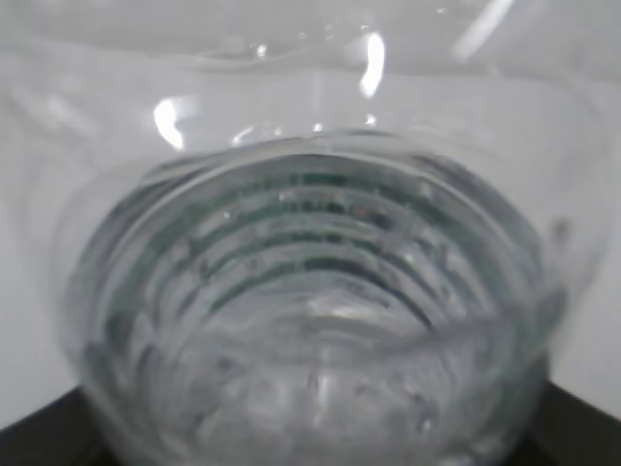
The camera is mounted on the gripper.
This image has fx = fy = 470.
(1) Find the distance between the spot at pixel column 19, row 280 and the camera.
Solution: It's roughly 176 mm from the lens.
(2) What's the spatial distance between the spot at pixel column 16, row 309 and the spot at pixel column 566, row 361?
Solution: The distance is about 180 mm.
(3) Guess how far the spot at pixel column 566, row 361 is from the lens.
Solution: 147 mm from the camera.
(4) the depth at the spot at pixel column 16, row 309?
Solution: About 164 mm from the camera.
